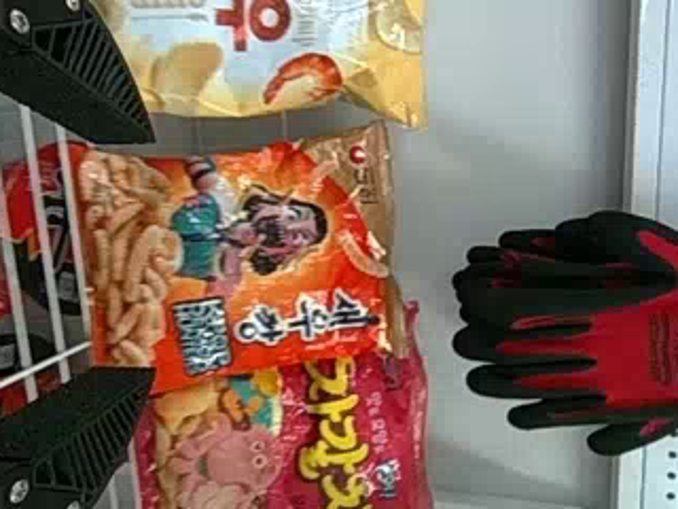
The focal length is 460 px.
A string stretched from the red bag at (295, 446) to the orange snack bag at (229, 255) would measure 15.5 centimetres.
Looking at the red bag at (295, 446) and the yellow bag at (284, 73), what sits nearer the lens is the yellow bag.
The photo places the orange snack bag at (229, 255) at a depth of 29.4 centimetres.
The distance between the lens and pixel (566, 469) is 38.1 centimetres.
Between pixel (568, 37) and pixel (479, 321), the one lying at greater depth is pixel (568, 37).
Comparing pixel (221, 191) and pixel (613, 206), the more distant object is pixel (613, 206).
